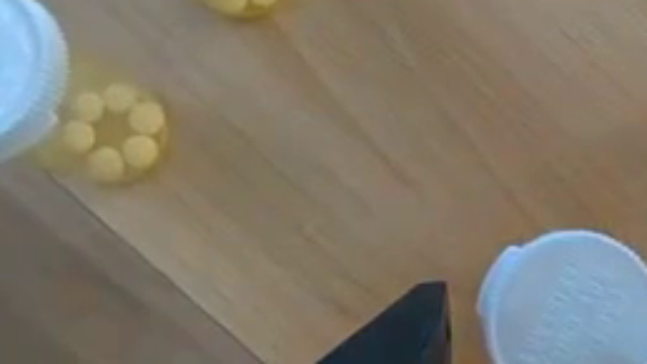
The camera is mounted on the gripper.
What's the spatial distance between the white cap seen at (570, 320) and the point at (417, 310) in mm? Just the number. 28
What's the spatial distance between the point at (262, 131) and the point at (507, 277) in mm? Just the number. 85
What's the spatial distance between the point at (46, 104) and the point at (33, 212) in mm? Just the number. 227
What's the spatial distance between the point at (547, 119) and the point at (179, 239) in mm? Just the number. 84
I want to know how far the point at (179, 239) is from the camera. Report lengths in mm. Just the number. 184
